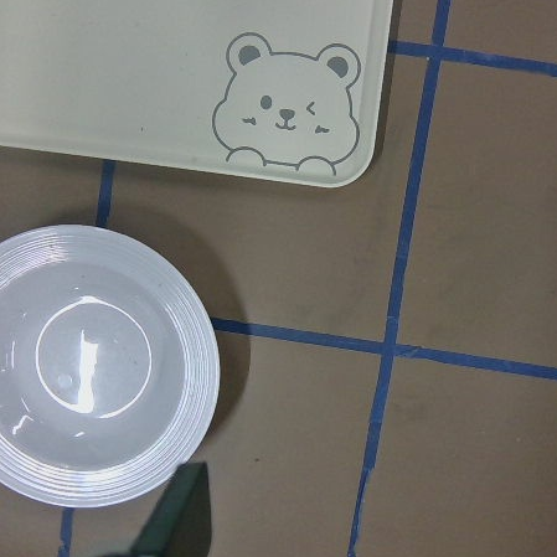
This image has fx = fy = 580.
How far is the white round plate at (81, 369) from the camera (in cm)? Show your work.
True span: about 22.6 cm
Edge pixels: (79, 226), (79, 506)
Apparent span = 506 - 226 = 280 px
Distance = focal length * true span / apparent span = 580 * 22.6 / 280 = 46.8 cm
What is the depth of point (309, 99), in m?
0.451
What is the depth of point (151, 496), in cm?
48.3
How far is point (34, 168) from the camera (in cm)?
45.8
